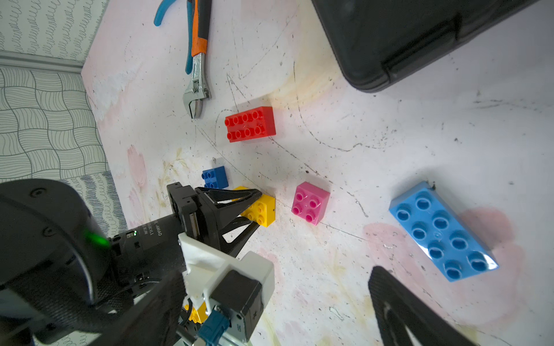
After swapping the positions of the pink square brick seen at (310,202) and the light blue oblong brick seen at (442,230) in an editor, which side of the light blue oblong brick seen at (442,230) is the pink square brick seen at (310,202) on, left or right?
Right.
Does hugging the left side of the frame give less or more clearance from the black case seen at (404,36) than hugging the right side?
More.
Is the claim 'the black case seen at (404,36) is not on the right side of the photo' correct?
No.
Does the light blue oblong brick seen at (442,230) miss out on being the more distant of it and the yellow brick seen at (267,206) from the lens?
Yes.
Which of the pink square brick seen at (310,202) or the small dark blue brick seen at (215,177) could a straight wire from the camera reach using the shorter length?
The pink square brick.
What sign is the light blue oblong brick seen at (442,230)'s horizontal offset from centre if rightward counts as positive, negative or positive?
Positive.
